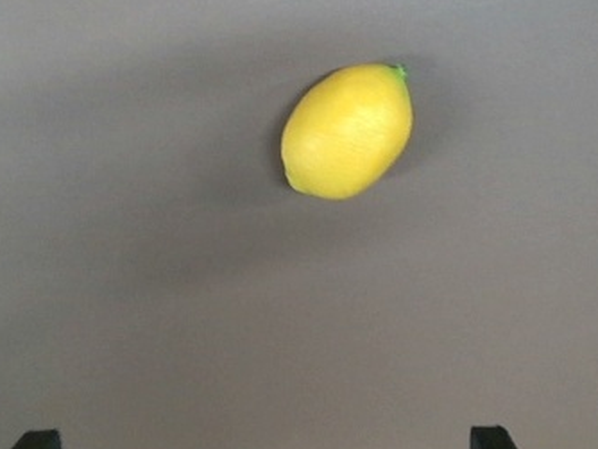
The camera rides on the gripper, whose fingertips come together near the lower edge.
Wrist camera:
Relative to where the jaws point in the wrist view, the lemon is 6.5 centimeters up.
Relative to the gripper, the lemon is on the right.
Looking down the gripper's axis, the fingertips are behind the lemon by 21.5 centimeters.
